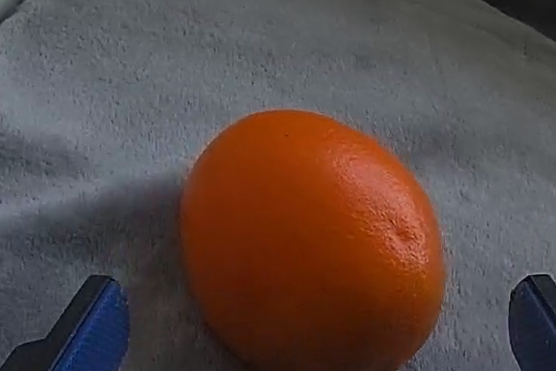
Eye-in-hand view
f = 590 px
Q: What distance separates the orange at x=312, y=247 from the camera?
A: 5.5in
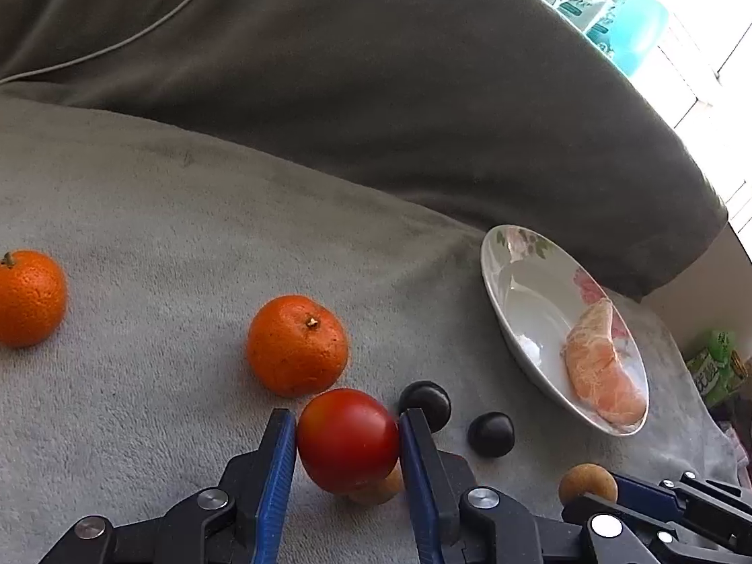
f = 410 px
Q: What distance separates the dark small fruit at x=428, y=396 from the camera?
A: 7.0in
